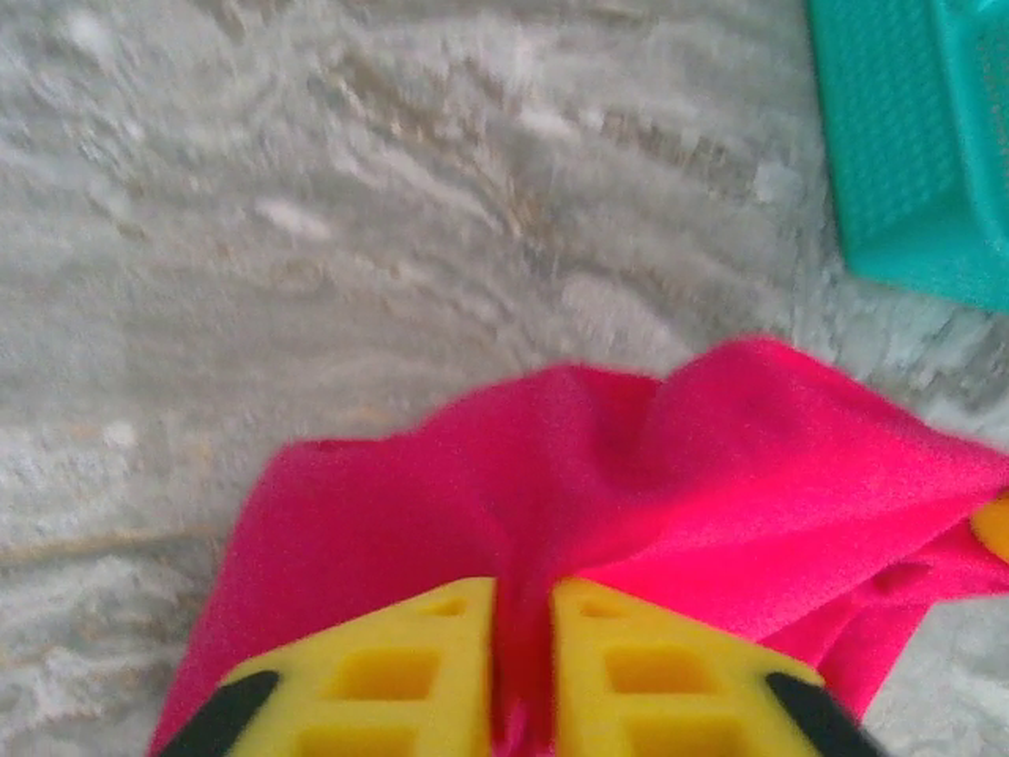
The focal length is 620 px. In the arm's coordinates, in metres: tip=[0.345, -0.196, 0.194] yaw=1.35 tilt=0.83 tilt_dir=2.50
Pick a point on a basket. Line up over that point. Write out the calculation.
Basket: at (930, 142)
Going straight down, the gripper lands at: (341, 584)
Gap right in the image ≈ 0.298 m
Gap up in the image ≈ 0.241 m
Image right, in the arm's axes = (cos(yaw), sin(yaw)) = (cos(1.35), sin(1.35)) = (0.219, 0.976)
Image up, in the arm's axes = (-sin(yaw), cos(yaw)) = (-0.976, 0.219)
Move = gap right × image right + gap up × image up = 0.298 × (0.219, 0.976) + 0.241 × (-0.976, 0.219) = (-0.170, 0.344) m
New position = tip + move = (0.345, -0.196) + (-0.170, 0.344) = (0.175, 0.148) m
Distance to move = √((-0.170)² + 0.344²) = 0.384 m
Lined up before the move (within 0.02 m)? 0.384 ≥ 0.02, so no
